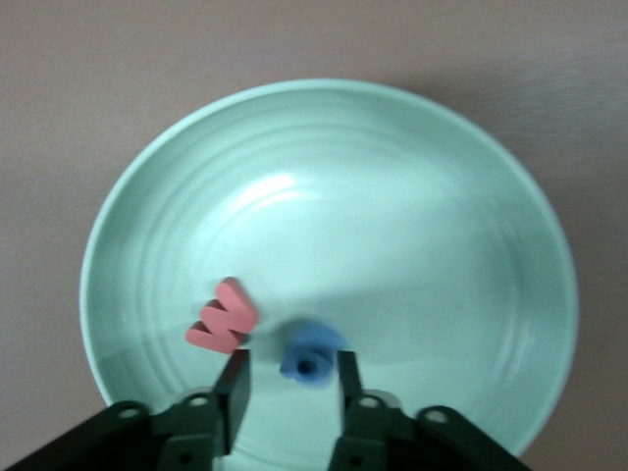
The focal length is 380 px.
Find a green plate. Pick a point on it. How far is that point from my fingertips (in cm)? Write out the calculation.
Where the fingertips would meet: at (293, 383), depth ≈ 16.4 cm
Green plate: at (411, 177), depth ≈ 15.6 cm
Forward = object depth - fingertip depth = 15.6 - 16.4 = -0.8 cm
Right of the fingertips ≈ 4.9 cm
Down from the fingertips ≈ -8.8 cm
Distance = √(forward² + right² + down²) = √((-0.8)² + 4.9² + (-8.8)²) = 10.1 cm
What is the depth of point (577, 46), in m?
0.150
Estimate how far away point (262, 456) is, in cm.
18.9
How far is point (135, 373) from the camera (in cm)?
17.4
